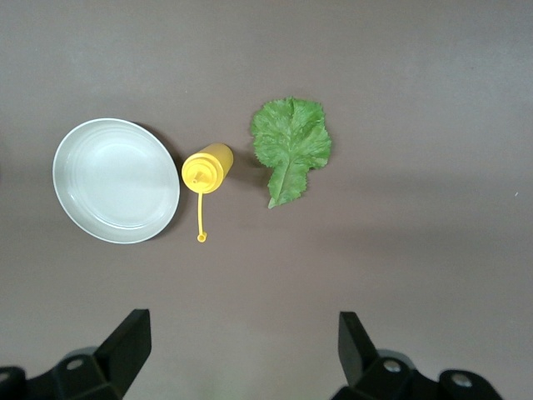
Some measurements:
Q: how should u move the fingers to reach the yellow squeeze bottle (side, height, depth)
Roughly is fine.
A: left by 6 cm, up by 7 cm, forward by 20 cm
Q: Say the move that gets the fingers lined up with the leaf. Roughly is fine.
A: right by 5 cm, up by 11 cm
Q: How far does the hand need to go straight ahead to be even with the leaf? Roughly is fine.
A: 33 cm
